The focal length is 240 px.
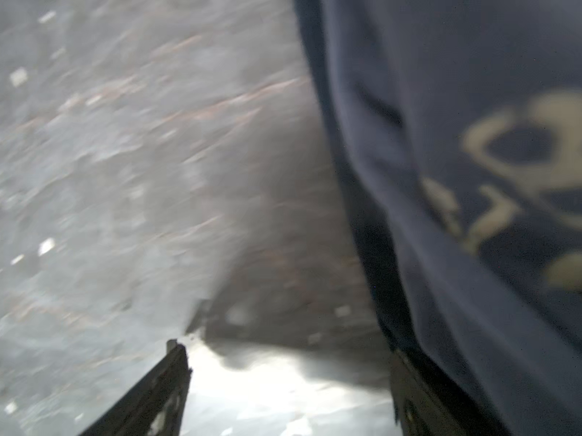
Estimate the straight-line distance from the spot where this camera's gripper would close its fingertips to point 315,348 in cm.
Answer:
1.0

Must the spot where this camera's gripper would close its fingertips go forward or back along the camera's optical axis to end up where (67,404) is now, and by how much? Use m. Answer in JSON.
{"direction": "forward", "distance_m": 0.018}

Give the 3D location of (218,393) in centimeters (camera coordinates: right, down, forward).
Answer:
(-3.0, 6.9, 10.4)

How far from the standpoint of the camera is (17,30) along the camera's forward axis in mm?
101

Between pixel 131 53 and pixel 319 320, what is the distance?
4.85 inches

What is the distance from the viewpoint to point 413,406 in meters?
0.080

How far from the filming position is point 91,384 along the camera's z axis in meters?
0.110

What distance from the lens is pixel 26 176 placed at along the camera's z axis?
10.6cm

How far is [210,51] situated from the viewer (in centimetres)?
9.3

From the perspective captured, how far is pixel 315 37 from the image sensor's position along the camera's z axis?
0.291 feet

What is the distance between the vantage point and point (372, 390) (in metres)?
0.097

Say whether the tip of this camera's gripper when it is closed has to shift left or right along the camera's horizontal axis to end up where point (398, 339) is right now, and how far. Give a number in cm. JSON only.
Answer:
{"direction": "right", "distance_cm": 4.1}

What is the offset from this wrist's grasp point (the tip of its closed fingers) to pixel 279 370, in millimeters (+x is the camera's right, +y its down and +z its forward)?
(-5, 8, 6)

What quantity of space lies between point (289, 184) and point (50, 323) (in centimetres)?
12.1

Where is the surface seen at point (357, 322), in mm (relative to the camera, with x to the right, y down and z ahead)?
(26, 38, 95)

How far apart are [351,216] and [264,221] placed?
3.4cm

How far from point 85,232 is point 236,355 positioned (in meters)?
0.080

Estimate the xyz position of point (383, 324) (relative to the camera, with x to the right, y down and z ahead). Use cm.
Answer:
(3.6, 3.9, 9.4)

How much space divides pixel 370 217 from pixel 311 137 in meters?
0.036

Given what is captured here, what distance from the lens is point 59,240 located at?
0.350ft

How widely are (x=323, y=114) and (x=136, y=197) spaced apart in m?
0.081

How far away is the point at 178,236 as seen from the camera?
101mm
